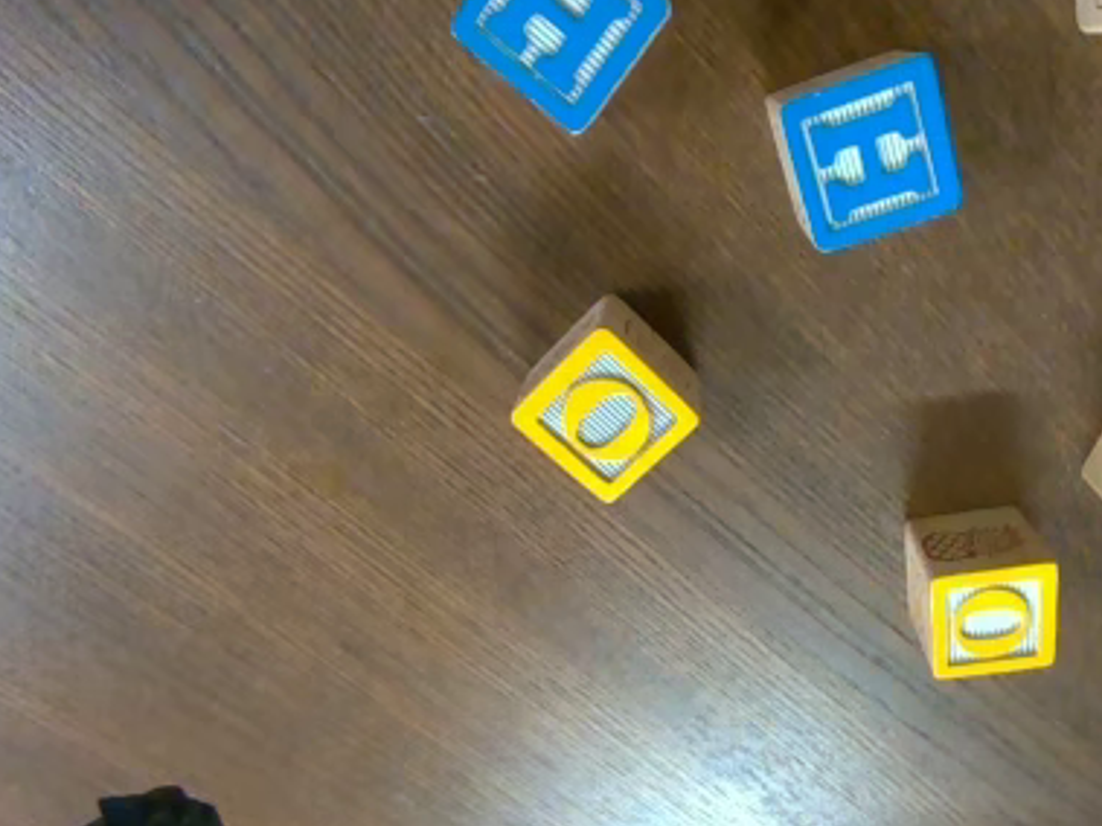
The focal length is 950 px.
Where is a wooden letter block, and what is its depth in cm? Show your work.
Pixel: (609, 394)
Edge pixels: (555, 349), (662, 456)
Size in the image = √((662 − 555)² + (456 − 349)²) = 151 px
Real size ≈ 3.3 cm
Depth = focal length × real size ÷ size in the image = 950 × 3.3 ÷ 151 = 20.8 cm
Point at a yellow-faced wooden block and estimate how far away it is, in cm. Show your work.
Pixel: (978, 556)
Edge pixels: (976, 513), (992, 673)
Size in the image = √((992 − 976)² + (673 − 513)²) = 161 px
Real size ≈ 4.0 cm
Depth = focal length × real size ÷ size in the image = 950 × 4.0 ÷ 161 = 23.6 cm
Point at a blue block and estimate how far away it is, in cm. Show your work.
Pixel: (862, 123)
Edge pixels: (788, 178), (948, 125)
Size in the image = √((948 − 788)² + (178 − 125)²) = 169 px
Real size ≈ 3.2 cm
Depth = focal length × real size ÷ size in the image = 950 × 3.2 ÷ 169 = 18.0 cm
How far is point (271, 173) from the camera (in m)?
0.213
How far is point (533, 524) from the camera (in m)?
0.252
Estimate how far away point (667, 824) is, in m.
0.298
